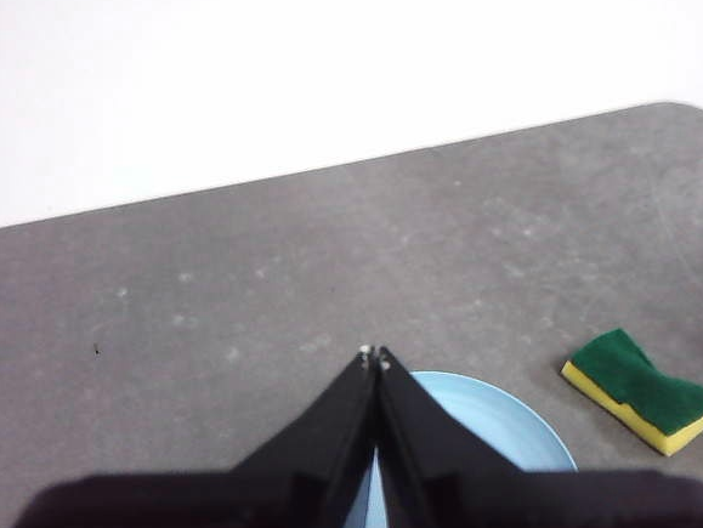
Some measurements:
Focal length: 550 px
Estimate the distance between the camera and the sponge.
approx. 43.8cm

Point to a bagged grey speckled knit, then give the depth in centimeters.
I don't see a bagged grey speckled knit.

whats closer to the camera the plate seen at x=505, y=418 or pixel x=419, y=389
pixel x=419, y=389

